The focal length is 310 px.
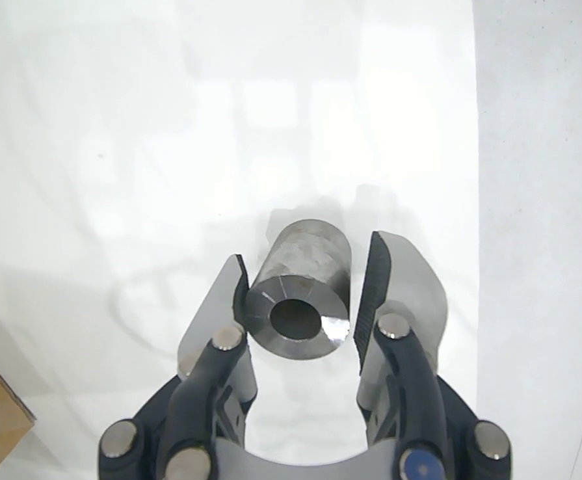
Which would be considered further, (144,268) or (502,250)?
(502,250)

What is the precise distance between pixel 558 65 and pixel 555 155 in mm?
191

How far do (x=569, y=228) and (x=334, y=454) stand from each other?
2.705 ft

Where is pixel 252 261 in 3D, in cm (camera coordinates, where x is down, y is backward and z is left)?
(1.3, -16.0, 2.0)

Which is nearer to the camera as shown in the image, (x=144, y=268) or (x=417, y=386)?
(x=417, y=386)

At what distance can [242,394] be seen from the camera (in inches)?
3.33

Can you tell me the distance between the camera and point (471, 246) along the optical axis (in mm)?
133

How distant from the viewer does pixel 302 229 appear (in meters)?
0.137

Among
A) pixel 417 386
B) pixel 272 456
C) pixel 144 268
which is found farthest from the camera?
pixel 272 456

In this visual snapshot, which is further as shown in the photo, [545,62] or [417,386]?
[545,62]

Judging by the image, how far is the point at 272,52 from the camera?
115 mm

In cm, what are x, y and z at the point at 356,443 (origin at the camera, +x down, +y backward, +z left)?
(14.3, -21.1, -4.4)

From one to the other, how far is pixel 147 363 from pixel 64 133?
0.144 m

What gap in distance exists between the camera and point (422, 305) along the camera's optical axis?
0.087 m

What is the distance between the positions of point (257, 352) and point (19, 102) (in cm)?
17.0

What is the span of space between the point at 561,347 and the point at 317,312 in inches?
43.59

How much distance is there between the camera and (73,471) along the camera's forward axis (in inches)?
12.21

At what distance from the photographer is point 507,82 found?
613 millimetres

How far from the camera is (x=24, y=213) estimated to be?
0.566ft

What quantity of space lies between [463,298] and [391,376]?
92 millimetres

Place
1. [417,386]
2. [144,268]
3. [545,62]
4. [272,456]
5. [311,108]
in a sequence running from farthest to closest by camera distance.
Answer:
1. [545,62]
2. [272,456]
3. [144,268]
4. [311,108]
5. [417,386]

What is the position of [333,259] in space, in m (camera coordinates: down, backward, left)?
(0.009, -0.109, -0.014)

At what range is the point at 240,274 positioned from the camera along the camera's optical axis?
10.9cm
